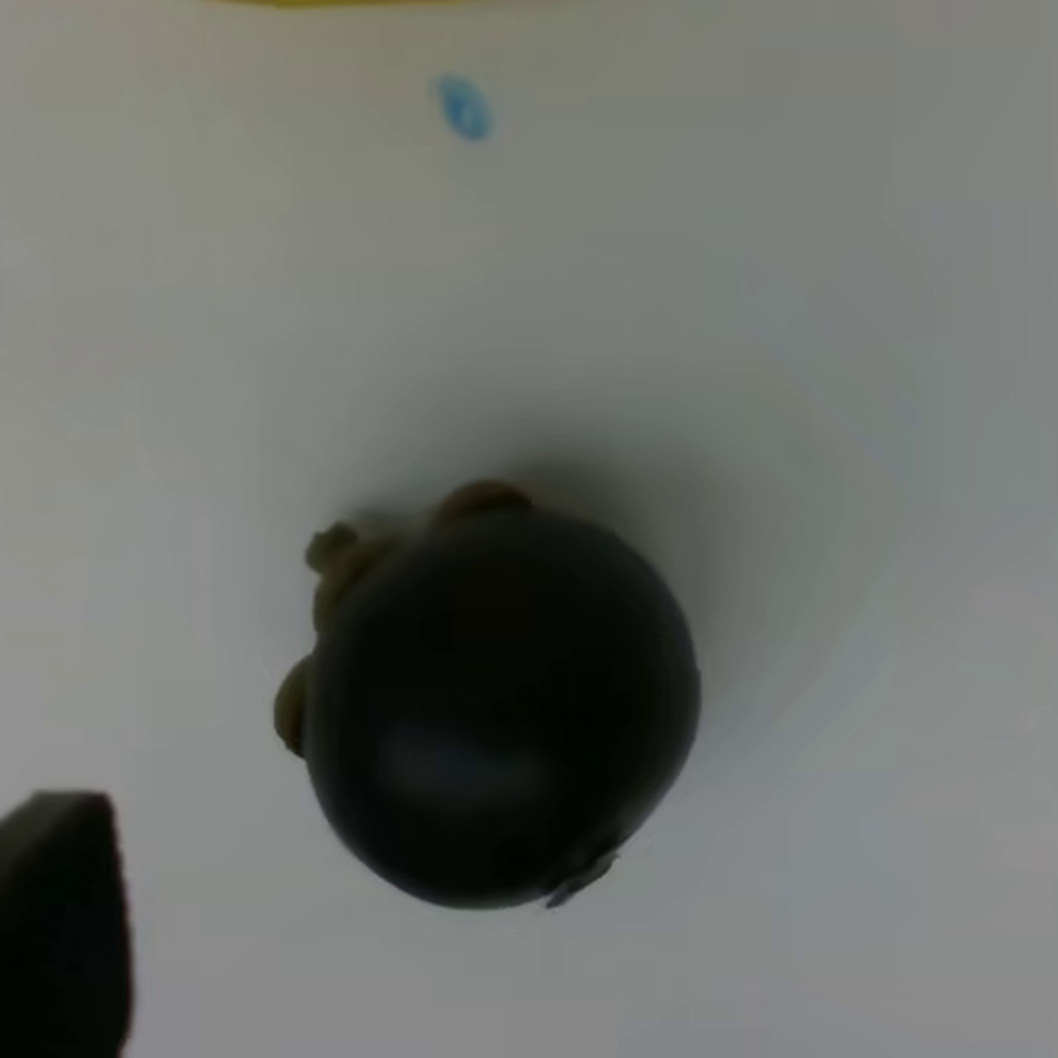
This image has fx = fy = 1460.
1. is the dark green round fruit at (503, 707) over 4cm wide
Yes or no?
Yes
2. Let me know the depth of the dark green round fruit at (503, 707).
0.212m
